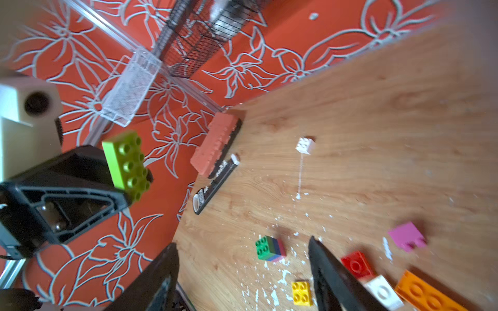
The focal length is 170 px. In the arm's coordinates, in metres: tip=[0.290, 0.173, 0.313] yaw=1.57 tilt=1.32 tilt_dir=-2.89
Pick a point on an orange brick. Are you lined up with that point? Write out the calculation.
Orange brick: at (426, 298)
Where the gripper would land, going straight down: (385, 298)
Gap right in the image ≈ 0.045 m
Gap up in the image ≈ -0.003 m
Image right, in the arm's axes = (cos(yaw), sin(yaw)) = (cos(1.57), sin(1.57)) = (0.001, 1.000)
Image up, in the arm's axes = (-sin(yaw), cos(yaw)) = (-1.000, 0.001)
Move = gap right × image right + gap up × image up = 0.045 × (0.001, 1.000) + (-0.003) × (-1.000, 0.001) = (0.003, 0.045) m
Target = tip + move = (0.290, 0.173) + (0.003, 0.045) = (0.293, 0.218) m
Length of the move = √(0.003² + 0.045²) = 0.045 m
Lined up (within 0.02 m)? 0.045 ≥ 0.02, so no
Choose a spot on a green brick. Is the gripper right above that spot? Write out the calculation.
Green brick: at (125, 157)
Where the gripper would land, going straight down: (385, 298)
Gap right in the image ≈ -0.092 m
Gap up in the image ≈ 0.079 m
Image right, in the arm's axes = (cos(yaw), sin(yaw)) = (cos(1.57), sin(1.57)) = (0.001, 1.000)
Image up, in the arm's axes = (-sin(yaw), cos(yaw)) = (-1.000, 0.001)
Move = gap right × image right + gap up × image up = -0.092 × (0.001, 1.000) + 0.079 × (-1.000, 0.001) = (-0.079, -0.092) m
Target = tip + move = (0.290, 0.173) + (-0.079, -0.092) = (0.211, 0.081) m
Length of the move = √((-0.079)² + (-0.092)²) = 0.121 m
Lined up (within 0.02 m)? 0.121 ≥ 0.02, so no
